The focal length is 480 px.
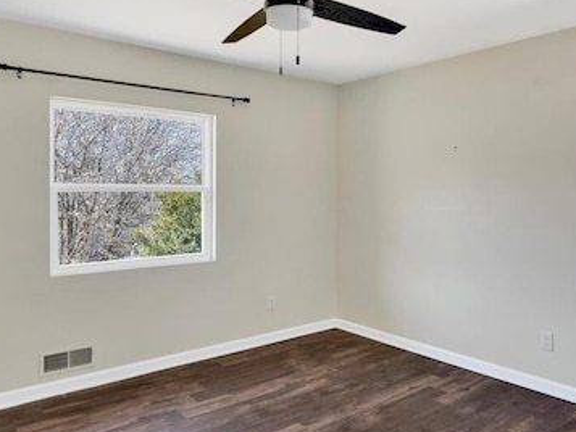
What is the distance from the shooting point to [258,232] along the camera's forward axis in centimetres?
439

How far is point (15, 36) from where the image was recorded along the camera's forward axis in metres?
3.19

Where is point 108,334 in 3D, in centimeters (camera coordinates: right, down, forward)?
(-130, 87, 360)

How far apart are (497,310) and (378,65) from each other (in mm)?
2247

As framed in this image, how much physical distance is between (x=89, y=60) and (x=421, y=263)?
3.08m

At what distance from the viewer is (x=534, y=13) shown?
2839mm

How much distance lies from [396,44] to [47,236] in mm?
2817

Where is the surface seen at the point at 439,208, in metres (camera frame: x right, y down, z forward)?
(1.30, -0.06, 3.96)

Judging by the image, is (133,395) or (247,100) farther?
(247,100)

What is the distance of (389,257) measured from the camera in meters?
4.42

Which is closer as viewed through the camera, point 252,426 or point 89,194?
point 252,426

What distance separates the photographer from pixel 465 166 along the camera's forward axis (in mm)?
3751

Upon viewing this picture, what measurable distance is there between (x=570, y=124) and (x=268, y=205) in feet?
8.32

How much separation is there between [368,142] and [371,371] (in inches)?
83.6

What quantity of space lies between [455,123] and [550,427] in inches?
89.9

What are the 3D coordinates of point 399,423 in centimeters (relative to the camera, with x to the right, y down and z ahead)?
(68, 126, 288)

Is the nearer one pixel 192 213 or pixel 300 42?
pixel 300 42

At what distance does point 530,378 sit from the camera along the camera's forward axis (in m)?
3.35

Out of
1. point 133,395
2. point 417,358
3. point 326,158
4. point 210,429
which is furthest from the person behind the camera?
point 326,158

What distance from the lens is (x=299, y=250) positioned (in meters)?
4.68

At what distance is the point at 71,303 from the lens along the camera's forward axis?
11.3 ft

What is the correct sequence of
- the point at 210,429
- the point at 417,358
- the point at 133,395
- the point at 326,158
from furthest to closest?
the point at 326,158 > the point at 417,358 > the point at 133,395 > the point at 210,429

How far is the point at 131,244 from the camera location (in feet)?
12.4
